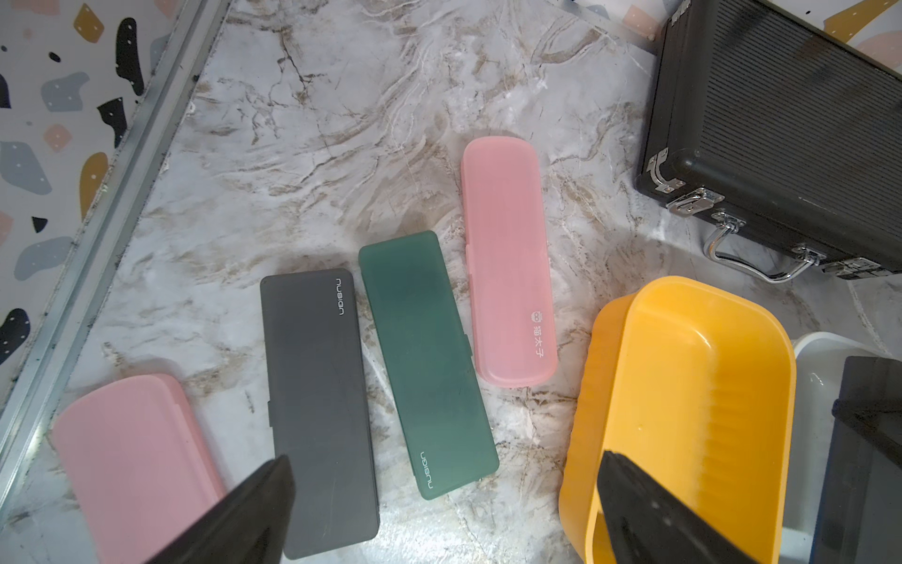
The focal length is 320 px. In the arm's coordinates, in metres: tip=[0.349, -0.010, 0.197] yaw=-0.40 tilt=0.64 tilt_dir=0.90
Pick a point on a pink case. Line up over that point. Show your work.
Pink case: at (515, 343)
Spot straight below the gripper: (406, 392)
Offset right in the image ≈ 0.097 m
Offset up in the image ≈ 0.036 m
Image right, in the arm's axes = (cos(yaw), sin(yaw)) = (cos(-0.40), sin(-0.40)) = (0.921, -0.389)
Image up, in the arm's axes = (-sin(yaw), cos(yaw)) = (0.389, 0.921)
Move = offset right × image right + offset up × image up = 0.097 × (0.921, -0.389) + 0.036 × (0.389, 0.921) = (0.103, -0.005) m
New position = tip + move = (0.349, -0.010) + (0.103, -0.005) = (0.452, -0.015) m
Distance to move = √(0.103² + (-0.005)²) = 0.103 m
Lined up already (within 0.02 m)? 0.103 ≥ 0.02, so no
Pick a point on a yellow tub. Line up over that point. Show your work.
Yellow tub: at (687, 394)
Spot straight below the gripper: (406, 392)
Offset right in the image ≈ 0.285 m
Offset up in the image ≈ -0.013 m
Image right, in the arm's axes = (cos(yaw), sin(yaw)) = (cos(-0.40), sin(-0.40)) = (0.921, -0.389)
Image up, in the arm's axes = (-sin(yaw), cos(yaw)) = (0.389, 0.921)
Move = offset right × image right + offset up × image up = 0.285 × (0.921, -0.389) + (-0.013) × (0.389, 0.921) = (0.257, -0.123) m
New position = tip + move = (0.349, -0.010) + (0.257, -0.123) = (0.606, -0.133) m
Distance to move = √(0.257² + (-0.123)²) = 0.285 m
Lined up already (within 0.02 m)? 0.285 ≥ 0.02, so no
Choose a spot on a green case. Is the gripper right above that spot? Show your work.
Green case: at (424, 341)
Spot straight below the gripper: (406, 392)
Offset right in the image ≈ 0.014 m
Offset up in the image ≈ 0.037 m
Image right, in the arm's axes = (cos(yaw), sin(yaw)) = (cos(-0.40), sin(-0.40)) = (0.921, -0.389)
Image up, in the arm's axes = (-sin(yaw), cos(yaw)) = (0.389, 0.921)
Move = offset right × image right + offset up × image up = 0.014 × (0.921, -0.389) + 0.037 × (0.389, 0.921) = (0.027, 0.029) m
New position = tip + move = (0.349, -0.010) + (0.027, 0.029) = (0.376, 0.019) m
Distance to move = √(0.027² + 0.029²) = 0.040 m
Lined up (within 0.02 m)? 0.040 ≥ 0.02, so no
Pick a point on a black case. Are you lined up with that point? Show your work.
Black case: at (311, 333)
Spot straight below the gripper: (406, 392)
Offset right in the image ≈ -0.074 m
Offset up in the image ≈ 0.044 m
Image right, in the arm's axes = (cos(yaw), sin(yaw)) = (cos(-0.40), sin(-0.40)) = (0.921, -0.389)
Image up, in the arm's axes = (-sin(yaw), cos(yaw)) = (0.389, 0.921)
Move = offset right × image right + offset up × image up = -0.074 × (0.921, -0.389) + 0.044 × (0.389, 0.921) = (-0.051, 0.069) m
New position = tip + move = (0.349, -0.010) + (-0.051, 0.069) = (0.298, 0.059) m
Distance to move = √((-0.051)² + 0.069²) = 0.086 m
Lined up (within 0.02 m)? 0.086 ≥ 0.02, so no
